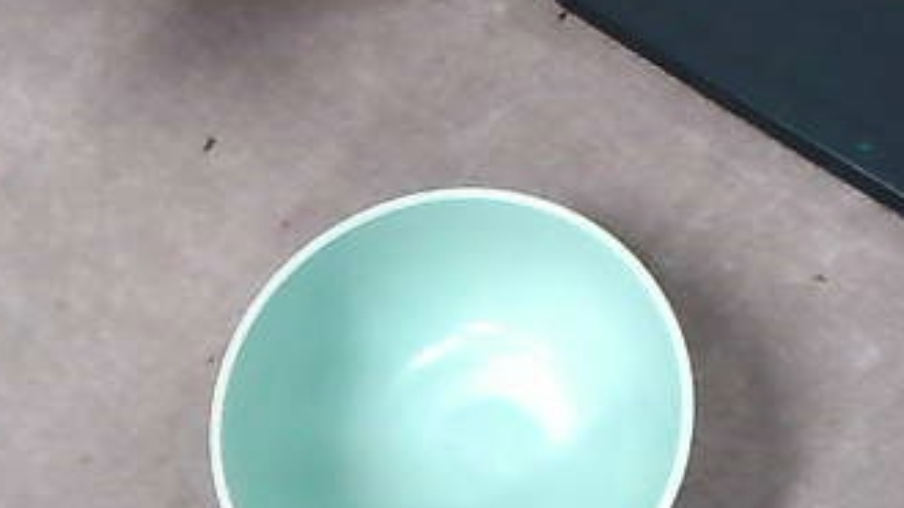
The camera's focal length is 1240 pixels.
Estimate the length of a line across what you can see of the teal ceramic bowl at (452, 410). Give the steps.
Physical span ≈ 12.2 cm
Opposite edges: (212, 422), (691, 422)
Span in pixels = 691 - 212 = 479 px
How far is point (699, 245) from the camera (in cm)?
35.9
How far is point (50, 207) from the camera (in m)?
0.424
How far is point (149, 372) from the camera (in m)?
0.393
